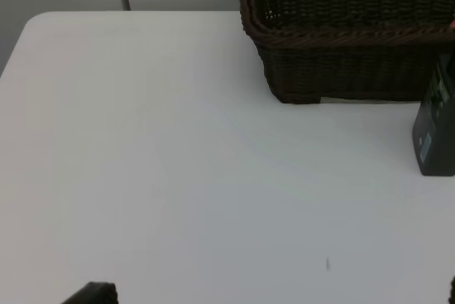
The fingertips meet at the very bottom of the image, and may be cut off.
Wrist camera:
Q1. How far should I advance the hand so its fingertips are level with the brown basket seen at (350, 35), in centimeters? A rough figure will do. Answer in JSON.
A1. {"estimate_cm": 37}

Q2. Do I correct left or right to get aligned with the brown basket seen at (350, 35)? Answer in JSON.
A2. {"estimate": "right"}

